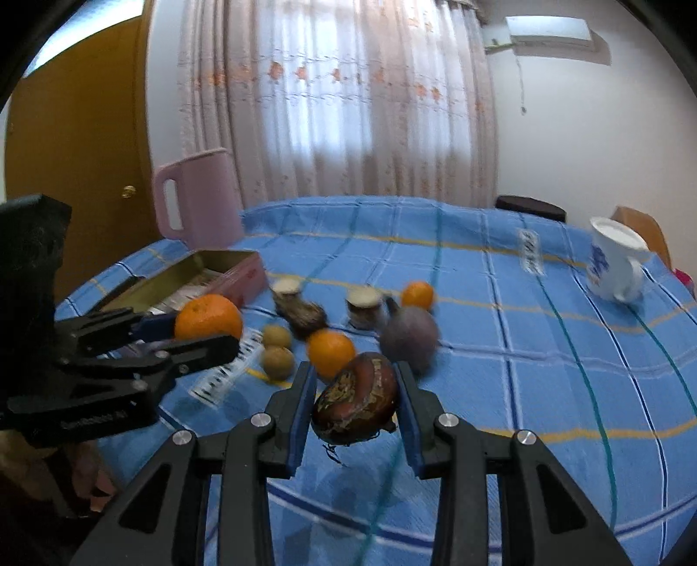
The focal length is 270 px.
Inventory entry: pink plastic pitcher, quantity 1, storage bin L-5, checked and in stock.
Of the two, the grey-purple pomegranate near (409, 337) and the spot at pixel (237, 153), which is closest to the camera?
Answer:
The grey-purple pomegranate near (409, 337).
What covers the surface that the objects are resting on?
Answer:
The surface is covered with a blue cloth patterned with stripes.
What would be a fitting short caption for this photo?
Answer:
Robot grippers at work over a tabletop
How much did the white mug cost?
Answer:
The photo can't tell us.
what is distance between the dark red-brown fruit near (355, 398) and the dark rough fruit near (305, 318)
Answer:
156 mm.
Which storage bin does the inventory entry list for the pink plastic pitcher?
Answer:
The entry lists storage bin L-5.
